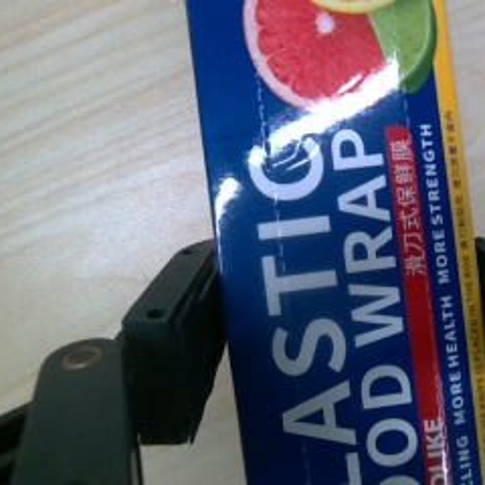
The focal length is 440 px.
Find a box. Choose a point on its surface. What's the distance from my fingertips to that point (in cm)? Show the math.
Where the fingertips would meet: at (344, 271), depth ~ 11.4 cm
Box: at (324, 75), depth ~ 8.3 cm
Ahead = object depth - fingertip depth = 8.3 - 11.4 = -3.1 cm
Right of the fingertips ~ -0.6 cm
Down from the fingertips ~ -3.9 cm
Distance = sqrt(ahead**2 + right**2 + down**2) = sqrt((-3.1)**2 + (-0.6)**2 + (-3.9)**2) = 5.0 cm
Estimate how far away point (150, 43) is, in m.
0.13
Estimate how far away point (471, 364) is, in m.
0.08
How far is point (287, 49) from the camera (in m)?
0.08
